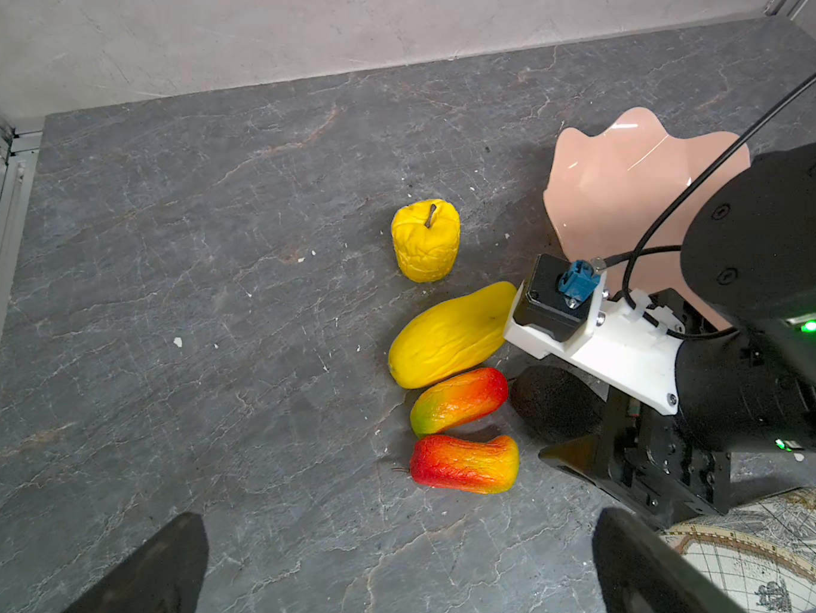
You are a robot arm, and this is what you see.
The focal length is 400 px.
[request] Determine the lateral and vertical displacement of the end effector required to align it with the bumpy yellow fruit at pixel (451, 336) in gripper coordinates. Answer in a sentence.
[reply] The alignment correction needed for the bumpy yellow fruit at pixel (451, 336) in gripper coordinates is 4.5 cm right and 7.4 cm down.
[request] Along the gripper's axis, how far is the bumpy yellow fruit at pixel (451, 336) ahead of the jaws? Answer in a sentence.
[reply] It's 22.1 cm.
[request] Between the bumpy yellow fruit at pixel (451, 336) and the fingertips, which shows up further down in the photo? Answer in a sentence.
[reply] In the photo, the fingertips appear further down.
